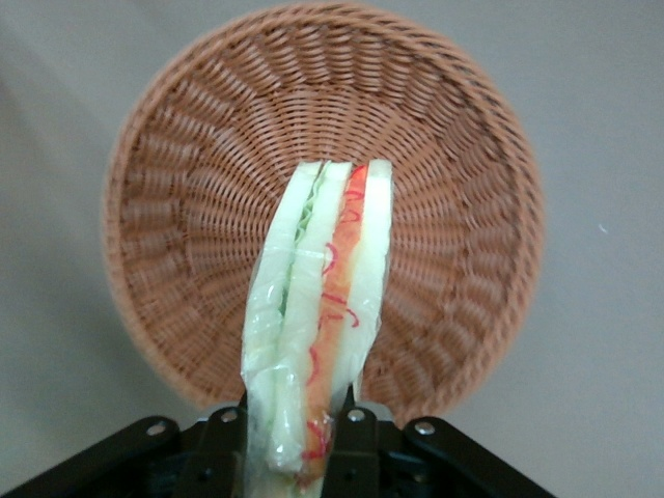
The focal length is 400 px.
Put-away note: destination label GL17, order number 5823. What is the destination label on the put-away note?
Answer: GL17
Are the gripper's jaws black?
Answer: Yes, the gripper's jaws are black.
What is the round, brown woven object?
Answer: It is a wicker basket.
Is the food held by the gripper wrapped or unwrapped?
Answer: Wrapped in clear plastic
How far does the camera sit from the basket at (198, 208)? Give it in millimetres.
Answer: 312 millimeters
